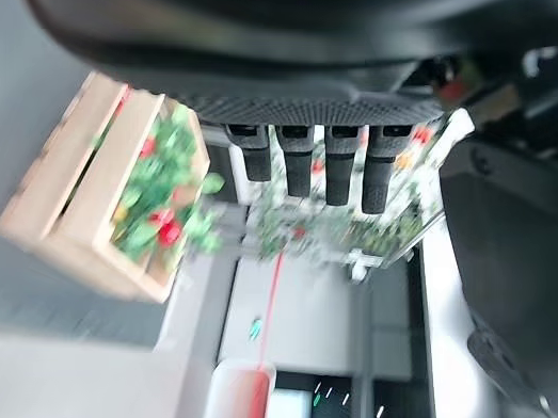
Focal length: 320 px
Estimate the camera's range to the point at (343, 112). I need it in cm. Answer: The point at (343, 112) sits about 7.3 cm away.
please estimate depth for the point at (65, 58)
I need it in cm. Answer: Close to 53.7 cm.
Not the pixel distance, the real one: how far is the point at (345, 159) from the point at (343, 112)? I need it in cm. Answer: That's roughly 8.6 cm.
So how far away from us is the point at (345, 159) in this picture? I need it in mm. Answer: 158 mm or so.
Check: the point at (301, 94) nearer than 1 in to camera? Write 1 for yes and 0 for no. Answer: 0
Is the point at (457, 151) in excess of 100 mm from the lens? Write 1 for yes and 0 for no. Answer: 0
